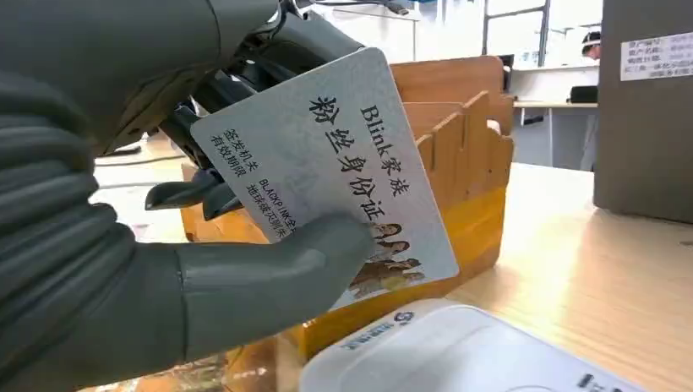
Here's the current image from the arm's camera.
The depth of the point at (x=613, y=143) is 0.30 meters.
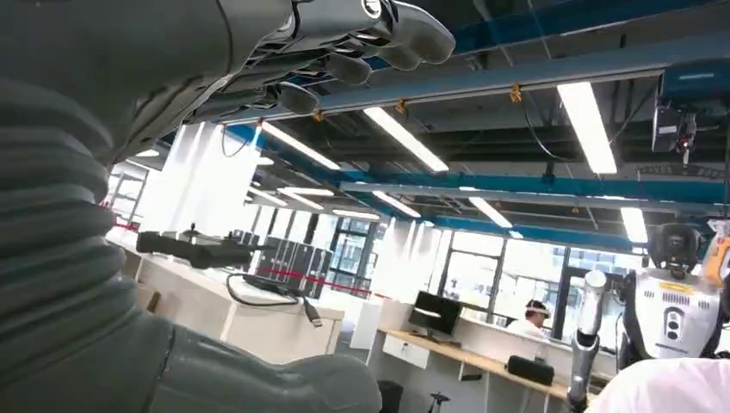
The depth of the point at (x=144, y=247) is 0.71 meters.
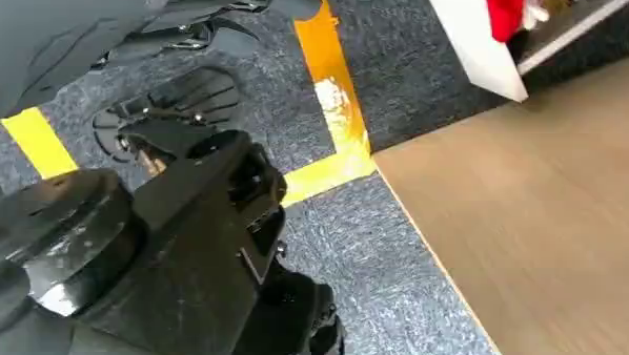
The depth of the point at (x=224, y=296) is 0.30 meters.
